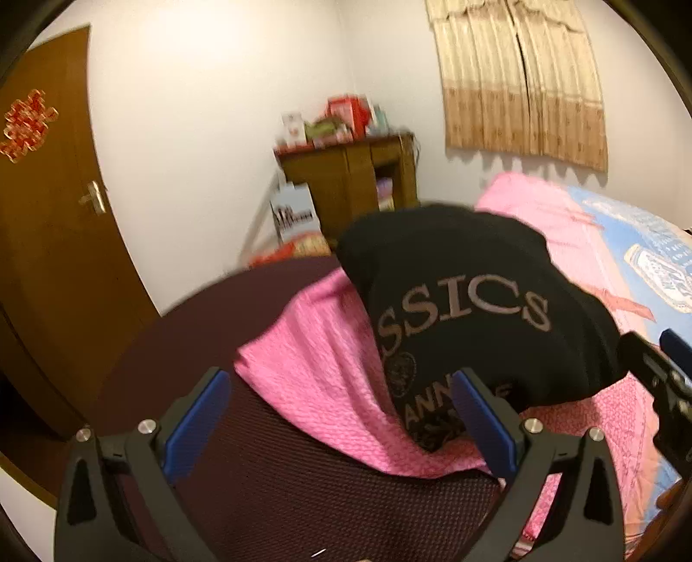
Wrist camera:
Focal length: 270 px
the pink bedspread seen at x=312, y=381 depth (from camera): 0.256 metres
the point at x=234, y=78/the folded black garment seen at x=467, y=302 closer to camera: The folded black garment seen at x=467, y=302
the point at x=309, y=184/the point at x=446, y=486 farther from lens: The point at x=309, y=184
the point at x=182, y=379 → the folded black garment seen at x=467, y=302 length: 0.310 metres
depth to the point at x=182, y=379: 0.269 metres
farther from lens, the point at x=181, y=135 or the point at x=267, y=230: The point at x=267, y=230
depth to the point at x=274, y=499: 0.154 metres
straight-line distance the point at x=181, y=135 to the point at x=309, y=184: 0.892 metres
